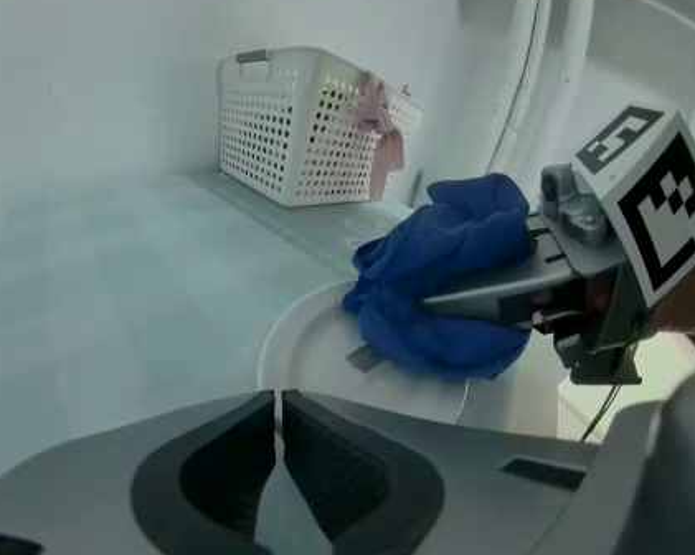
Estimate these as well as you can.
the plate located at (312, 341) camera depth:
170 millimeters
closest to lens, the point at (319, 276) or the point at (397, 132):
the point at (319, 276)
the point at (491, 299) depth from viewpoint:
140 millimeters
